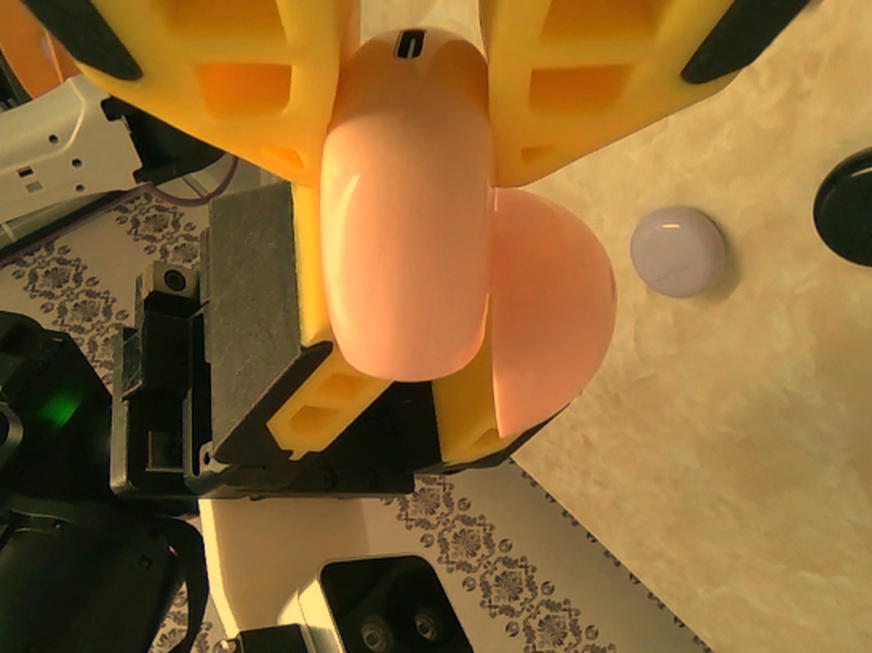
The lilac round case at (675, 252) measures 5 cm across.
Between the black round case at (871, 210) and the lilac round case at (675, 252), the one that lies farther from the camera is the lilac round case.
